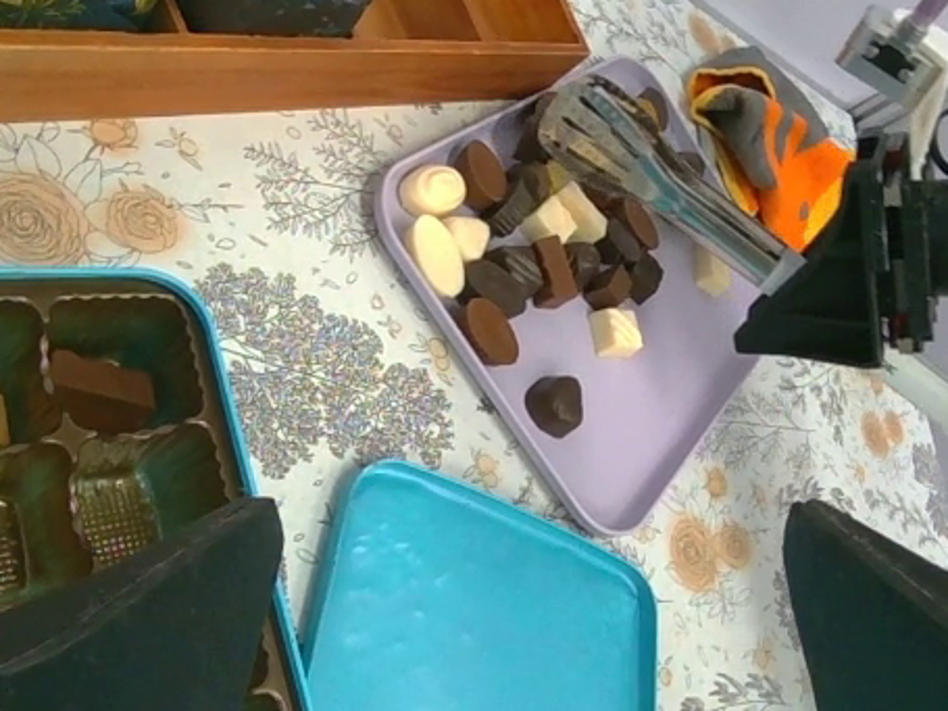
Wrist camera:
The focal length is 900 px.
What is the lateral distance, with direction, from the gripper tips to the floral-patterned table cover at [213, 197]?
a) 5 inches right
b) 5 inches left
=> b) 5 inches left
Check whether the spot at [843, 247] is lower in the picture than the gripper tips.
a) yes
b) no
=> b) no
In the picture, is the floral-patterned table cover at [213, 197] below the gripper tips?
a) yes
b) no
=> b) no
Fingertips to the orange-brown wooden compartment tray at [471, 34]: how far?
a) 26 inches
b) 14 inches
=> b) 14 inches
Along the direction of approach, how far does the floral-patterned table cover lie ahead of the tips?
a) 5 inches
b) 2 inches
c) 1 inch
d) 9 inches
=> d) 9 inches
